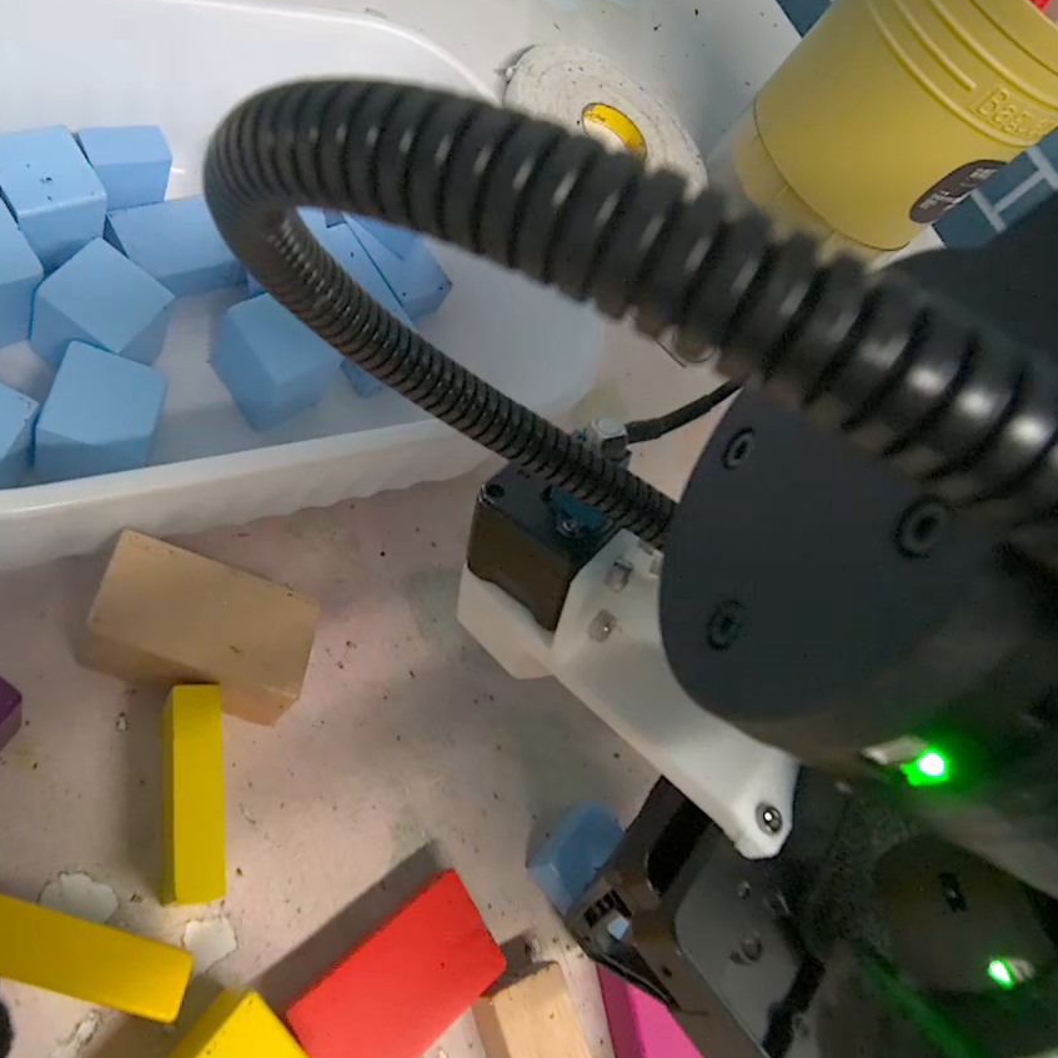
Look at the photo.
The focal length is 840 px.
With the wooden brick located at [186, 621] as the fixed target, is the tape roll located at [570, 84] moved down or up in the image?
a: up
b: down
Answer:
b
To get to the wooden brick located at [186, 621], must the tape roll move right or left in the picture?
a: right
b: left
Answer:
b
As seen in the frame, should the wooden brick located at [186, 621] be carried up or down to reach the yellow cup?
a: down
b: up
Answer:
b
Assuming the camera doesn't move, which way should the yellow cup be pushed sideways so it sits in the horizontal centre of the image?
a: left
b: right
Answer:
a
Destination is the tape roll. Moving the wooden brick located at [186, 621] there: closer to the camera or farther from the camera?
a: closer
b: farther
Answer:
b
